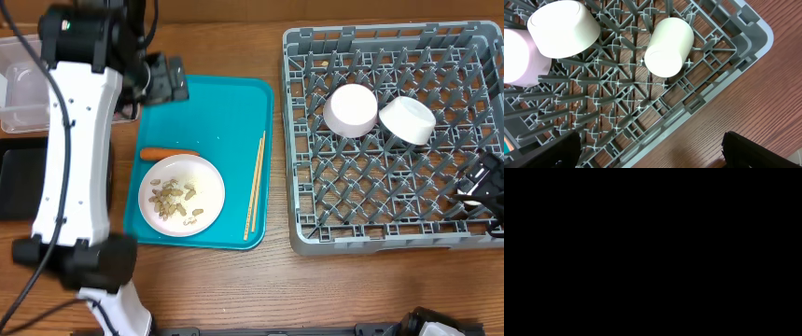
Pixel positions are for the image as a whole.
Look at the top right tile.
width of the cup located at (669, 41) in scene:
2.4 inches
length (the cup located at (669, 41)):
4.1 inches
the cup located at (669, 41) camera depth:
8.3 inches
